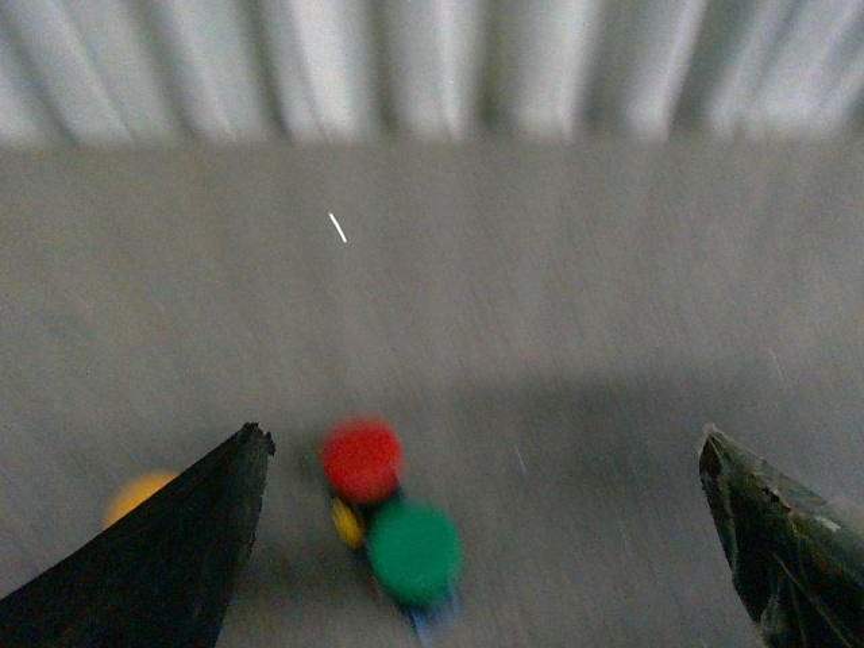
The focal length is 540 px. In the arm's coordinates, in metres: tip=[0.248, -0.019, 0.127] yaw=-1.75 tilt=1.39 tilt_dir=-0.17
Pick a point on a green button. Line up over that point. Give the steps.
Green button: at (412, 551)
Spot straight below the gripper: below the picture
Offset right in the picture ≈ -0.017 m
Offset up in the picture ≈ 0.043 m
Picture right, in the arm's axes = (cos(yaw), sin(yaw)) = (cos(-1.75), sin(-1.75)) = (-0.178, -0.984)
Picture up, in the arm's axes = (-sin(yaw), cos(yaw)) = (0.984, -0.178)
Move = offset right · picture right + offset up · picture up = -0.017 · (-0.178, -0.984) + 0.043 · (0.984, -0.178) = (0.045, 0.009) m
New position = tip + move = (0.248, -0.019) + (0.045, 0.009) = (0.293, -0.010) m
Distance to move = √(0.045² + 0.009²) = 0.046 m
Lined up already (within 0.02 m)? 0.046 ≥ 0.02, so no
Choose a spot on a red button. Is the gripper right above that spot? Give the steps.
Red button: at (359, 459)
Spot straight below the gripper: below the picture
Offset right in the picture ≈ -0.043 m
Offset up in the picture ≈ 0.090 m
Picture right, in the arm's axes = (cos(yaw), sin(yaw)) = (cos(-1.75), sin(-1.75)) = (-0.178, -0.984)
Picture up, in the arm's axes = (-sin(yaw), cos(yaw)) = (0.984, -0.178)
Move = offset right · picture right + offset up · picture up = -0.043 · (-0.178, -0.984) + 0.090 · (0.984, -0.178) = (0.096, 0.026) m
New position = tip + move = (0.248, -0.019) + (0.096, 0.026) = (0.344, 0.007) m
Distance to move = √(0.096² + 0.026²) = 0.099 m
Lined up (within 0.02 m)? 0.099 ≥ 0.02, so no
